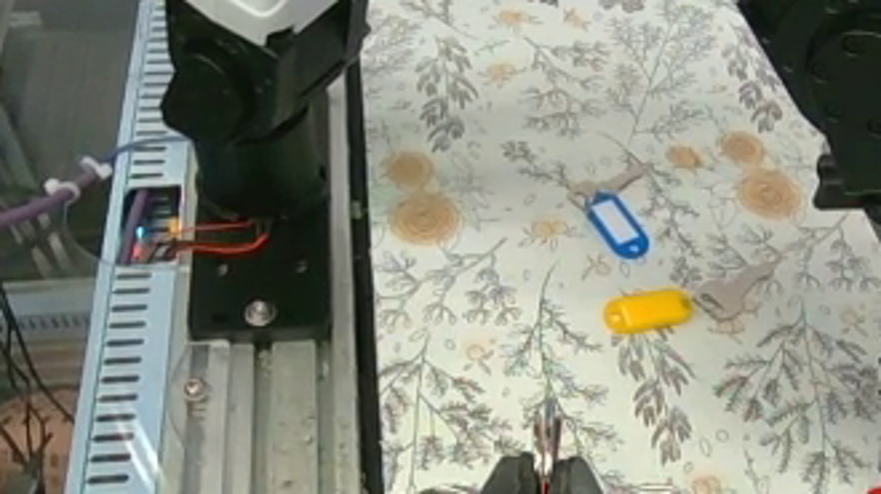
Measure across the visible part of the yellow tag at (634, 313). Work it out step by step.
True size ≈ 4.8 cm
Opposite edges: (604, 320), (691, 302)
Apparent size = sqrt((691 - 604)^2 + (320 - 302)^2) = 89 px
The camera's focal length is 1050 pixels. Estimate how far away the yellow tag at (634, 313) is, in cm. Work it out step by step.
Depth = focal length * true size / apparent size = 1050 * 4.8 / 89 = 56.6 cm
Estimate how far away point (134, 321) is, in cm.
51.8
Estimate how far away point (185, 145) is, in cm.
59.7
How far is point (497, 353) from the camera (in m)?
0.526
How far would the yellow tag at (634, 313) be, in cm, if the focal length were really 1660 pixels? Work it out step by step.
Depth = focal length * true size / apparent size = 1660 * 4.8 / 89 = 89.5 cm
